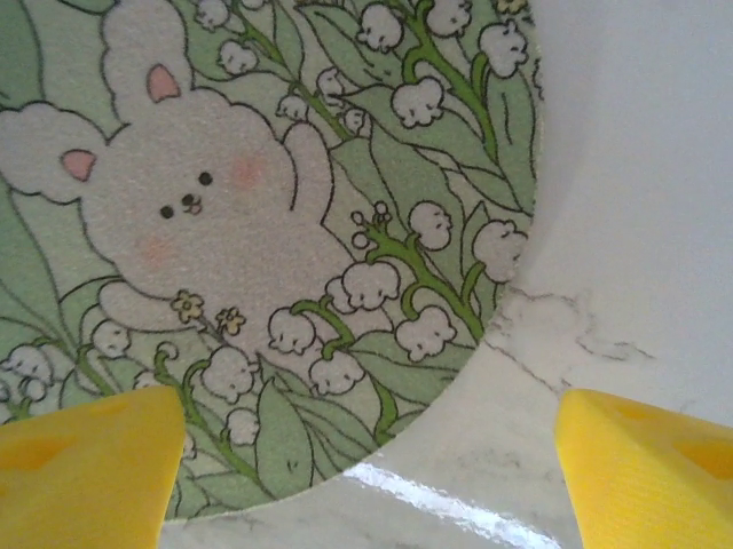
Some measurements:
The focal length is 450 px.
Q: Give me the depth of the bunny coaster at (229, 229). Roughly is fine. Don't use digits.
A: ten centimetres
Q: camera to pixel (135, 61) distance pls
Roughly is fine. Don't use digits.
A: nine centimetres
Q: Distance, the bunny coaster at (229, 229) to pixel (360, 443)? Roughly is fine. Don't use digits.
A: six centimetres
